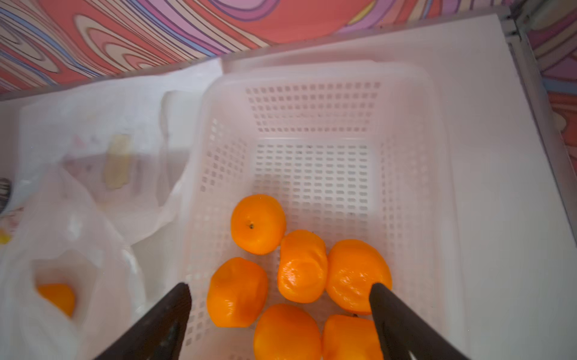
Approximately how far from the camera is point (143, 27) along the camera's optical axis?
0.389 meters

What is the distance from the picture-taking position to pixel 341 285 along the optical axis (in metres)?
0.216

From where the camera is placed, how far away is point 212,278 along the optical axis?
0.242 metres

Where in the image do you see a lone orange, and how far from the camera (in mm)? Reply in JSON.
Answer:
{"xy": [57, 298], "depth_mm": 324}

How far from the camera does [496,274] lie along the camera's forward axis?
242mm

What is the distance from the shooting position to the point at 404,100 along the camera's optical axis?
0.224m

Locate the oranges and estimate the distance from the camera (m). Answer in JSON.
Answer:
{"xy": [258, 224], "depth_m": 0.254}

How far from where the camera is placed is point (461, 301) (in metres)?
0.161

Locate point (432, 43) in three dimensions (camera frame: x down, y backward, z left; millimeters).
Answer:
(-209, -332, -254)

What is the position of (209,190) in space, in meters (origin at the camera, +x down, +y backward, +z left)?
(0.012, -0.255, 0.087)

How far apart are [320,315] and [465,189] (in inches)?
9.67

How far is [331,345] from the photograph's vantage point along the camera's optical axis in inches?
7.85

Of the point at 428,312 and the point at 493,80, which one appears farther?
the point at 493,80

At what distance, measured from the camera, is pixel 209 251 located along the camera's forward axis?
0.826ft

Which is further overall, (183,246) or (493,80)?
(493,80)

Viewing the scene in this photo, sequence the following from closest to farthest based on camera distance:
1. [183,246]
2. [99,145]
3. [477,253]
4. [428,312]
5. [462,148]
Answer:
[428,312], [183,246], [477,253], [462,148], [99,145]

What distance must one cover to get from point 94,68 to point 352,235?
25.48 inches

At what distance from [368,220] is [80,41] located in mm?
628

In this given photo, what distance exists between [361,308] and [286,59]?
380mm
